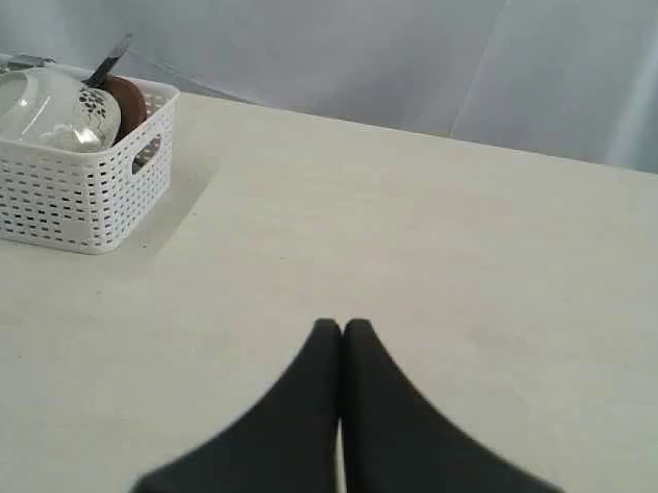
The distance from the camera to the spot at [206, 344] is 33.3cm.
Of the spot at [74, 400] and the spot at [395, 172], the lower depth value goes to the spot at [74, 400].
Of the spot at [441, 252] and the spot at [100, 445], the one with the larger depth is the spot at [441, 252].
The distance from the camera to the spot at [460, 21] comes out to 67.8cm.
